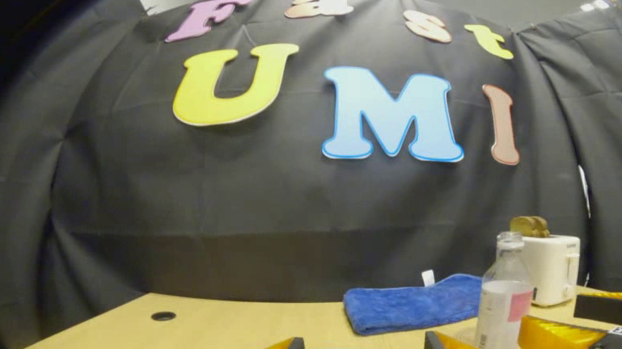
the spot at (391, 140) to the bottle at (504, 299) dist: 514 mm.
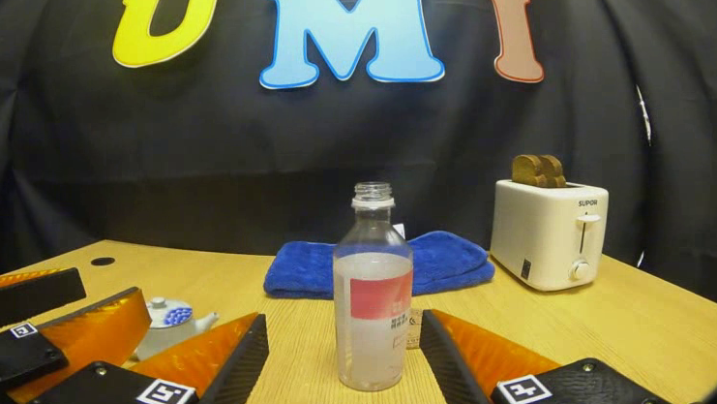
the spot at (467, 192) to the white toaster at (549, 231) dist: 238 mm.
